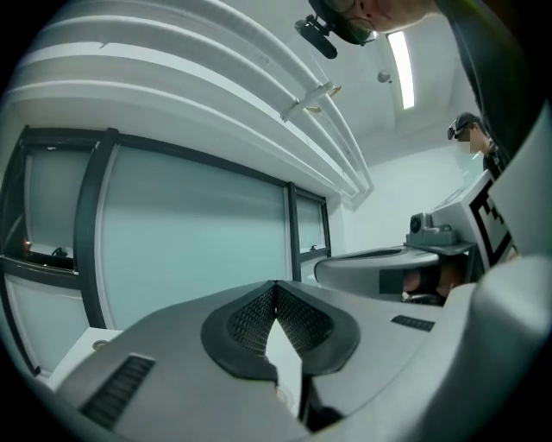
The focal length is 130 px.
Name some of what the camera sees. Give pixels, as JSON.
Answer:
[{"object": "long ceiling lamp", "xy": [401, 68]}]

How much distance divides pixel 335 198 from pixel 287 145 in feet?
3.482

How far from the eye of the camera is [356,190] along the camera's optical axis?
2.023 m

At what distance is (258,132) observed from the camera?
824 mm

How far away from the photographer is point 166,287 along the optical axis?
0.579 meters

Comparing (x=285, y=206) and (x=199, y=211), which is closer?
(x=199, y=211)

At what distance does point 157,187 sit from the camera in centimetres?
60.8

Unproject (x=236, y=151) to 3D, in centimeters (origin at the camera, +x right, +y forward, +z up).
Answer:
(-26.5, 80.8, 47.5)

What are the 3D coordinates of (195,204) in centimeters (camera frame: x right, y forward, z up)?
(-52.1, 76.4, 11.0)

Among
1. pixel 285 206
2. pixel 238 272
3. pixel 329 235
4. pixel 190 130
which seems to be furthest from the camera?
pixel 329 235

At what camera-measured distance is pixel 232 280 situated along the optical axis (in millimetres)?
871

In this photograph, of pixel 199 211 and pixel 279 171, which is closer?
pixel 199 211

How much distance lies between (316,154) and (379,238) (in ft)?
5.776

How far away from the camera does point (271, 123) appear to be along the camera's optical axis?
80.0 cm

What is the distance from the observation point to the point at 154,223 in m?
0.588

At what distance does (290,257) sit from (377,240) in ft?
5.521

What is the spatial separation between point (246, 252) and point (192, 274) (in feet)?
1.354

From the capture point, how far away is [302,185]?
1405 millimetres
